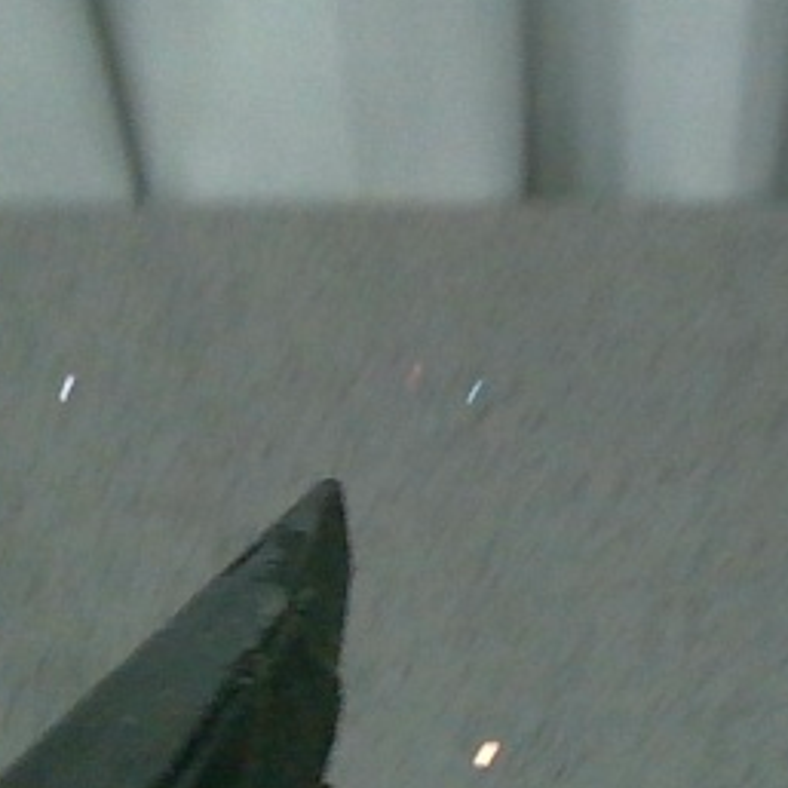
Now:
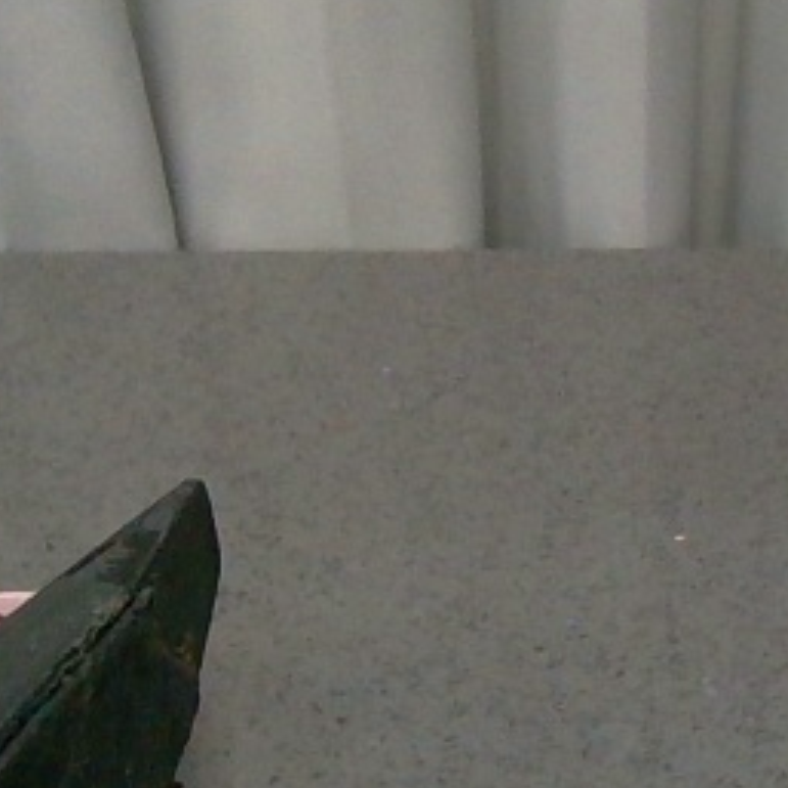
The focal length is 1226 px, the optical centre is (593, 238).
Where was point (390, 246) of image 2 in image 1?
[409, 198]
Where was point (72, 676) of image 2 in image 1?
on the gripper
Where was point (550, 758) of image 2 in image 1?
out of view
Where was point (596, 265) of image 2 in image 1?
[670, 225]
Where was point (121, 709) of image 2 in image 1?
on the gripper
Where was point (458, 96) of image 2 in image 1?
[499, 10]
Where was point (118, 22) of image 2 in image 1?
out of view
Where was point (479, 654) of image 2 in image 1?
out of view
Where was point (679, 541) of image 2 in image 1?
out of view
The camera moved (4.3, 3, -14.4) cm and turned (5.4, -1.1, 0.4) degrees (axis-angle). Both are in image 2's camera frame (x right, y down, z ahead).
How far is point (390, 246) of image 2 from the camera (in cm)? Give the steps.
In image 1: (409, 198)
Lens distortion: small
Without the rotation = (409, 198) rotated by (-5.4, 1.1, -0.4) degrees = (433, 315)
Parallax in y = 315 - 246 = 69 px
Pixels from centre = 315 - 238 = 77 px
Depth = (focal length * move down - pixels from centre * move ahead) / parallax = (1226 * 3 - 77 * (-14.4)) / 69 = (3678 - (-1108.8)) / 69 = 4786.8 / 69 = 69.4 cm
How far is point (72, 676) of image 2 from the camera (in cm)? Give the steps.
In image 1: it moves with the camera, so can't triangulate
Depth by eye ~ 7.6 cm
